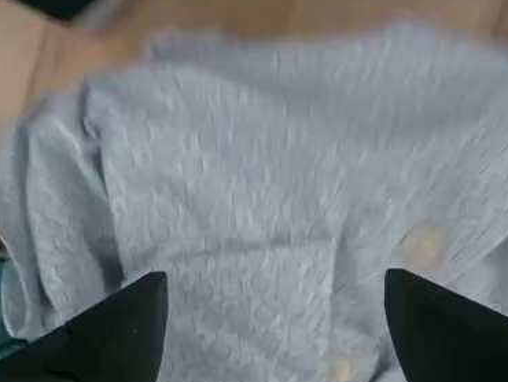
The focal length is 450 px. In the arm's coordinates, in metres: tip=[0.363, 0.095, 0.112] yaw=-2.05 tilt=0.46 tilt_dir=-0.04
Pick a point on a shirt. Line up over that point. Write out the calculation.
Shirt: at (265, 224)
Spot straight below the gripper: (297, 277)
Gap right in the image ≈ -0.010 m
Gap up in the image ≈ 0.019 m
Image right, in the arm's axes = (cos(yaw), sin(yaw)) = (cos(-2.05), sin(-2.05)) = (-0.461, -0.887)
Image up, in the arm's axes = (-sin(yaw), cos(yaw)) = (0.887, -0.461)
Move = gap right × image right + gap up × image up = -0.010 × (-0.461, -0.887) + 0.019 × (0.887, -0.461) = (0.021, 0.000) m
Target = tip + move = (0.363, 0.095) + (0.021, 0.000) = (0.384, 0.095) m
Distance to move = √(0.021² + 0.000²) = 0.021 m
Lined up before moving (within 0.02 m)? 0.021 ≥ 0.02, so no
